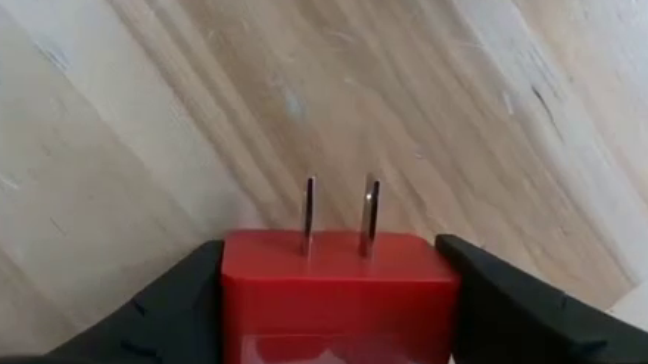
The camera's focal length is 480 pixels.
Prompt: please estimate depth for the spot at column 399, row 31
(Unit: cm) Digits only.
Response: 10.2

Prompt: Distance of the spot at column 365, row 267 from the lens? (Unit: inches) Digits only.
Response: 3.4

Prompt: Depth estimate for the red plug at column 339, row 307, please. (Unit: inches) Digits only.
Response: 3.2

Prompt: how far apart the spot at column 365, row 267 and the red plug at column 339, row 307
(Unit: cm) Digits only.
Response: 1.0

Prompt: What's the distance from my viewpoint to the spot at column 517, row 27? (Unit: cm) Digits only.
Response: 10.7

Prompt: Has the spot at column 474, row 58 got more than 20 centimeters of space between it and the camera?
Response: No

